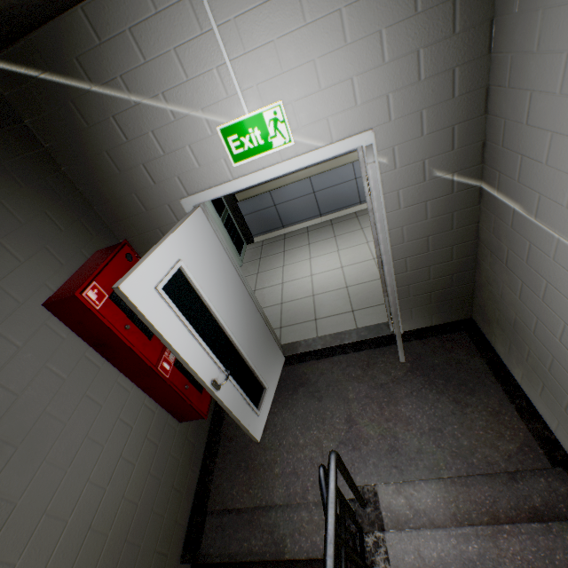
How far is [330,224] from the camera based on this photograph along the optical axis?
568cm

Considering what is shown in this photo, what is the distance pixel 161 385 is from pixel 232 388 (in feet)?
1.88

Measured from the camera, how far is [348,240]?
5039mm

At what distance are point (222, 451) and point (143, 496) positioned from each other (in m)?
0.87

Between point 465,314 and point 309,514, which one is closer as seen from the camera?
point 309,514

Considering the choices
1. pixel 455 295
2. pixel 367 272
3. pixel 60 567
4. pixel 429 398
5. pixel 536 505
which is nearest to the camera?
pixel 60 567

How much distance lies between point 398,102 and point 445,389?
2.39 m

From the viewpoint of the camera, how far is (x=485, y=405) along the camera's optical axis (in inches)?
94.2

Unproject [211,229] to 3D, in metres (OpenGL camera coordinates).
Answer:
(-0.61, 0.46, -2.40)

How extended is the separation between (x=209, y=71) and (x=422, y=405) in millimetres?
3076

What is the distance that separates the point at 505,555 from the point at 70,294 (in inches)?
113

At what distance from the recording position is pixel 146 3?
1604mm

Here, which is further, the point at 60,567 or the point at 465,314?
the point at 465,314

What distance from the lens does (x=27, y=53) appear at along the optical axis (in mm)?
1753

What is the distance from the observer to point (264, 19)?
1.64m

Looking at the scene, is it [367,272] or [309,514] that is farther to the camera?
[367,272]

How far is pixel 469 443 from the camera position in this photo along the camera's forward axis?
87.9 inches

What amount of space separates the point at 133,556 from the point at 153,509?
0.28 metres

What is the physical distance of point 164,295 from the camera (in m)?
1.88

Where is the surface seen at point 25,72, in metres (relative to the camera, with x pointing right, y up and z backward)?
(-1.65, 1.35, -1.81)

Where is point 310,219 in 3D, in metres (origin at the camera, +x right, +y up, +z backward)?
(0.54, 1.34, -5.90)

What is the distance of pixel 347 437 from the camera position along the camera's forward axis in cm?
257

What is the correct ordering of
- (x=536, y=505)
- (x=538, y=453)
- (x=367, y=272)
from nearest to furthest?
(x=536, y=505) → (x=538, y=453) → (x=367, y=272)
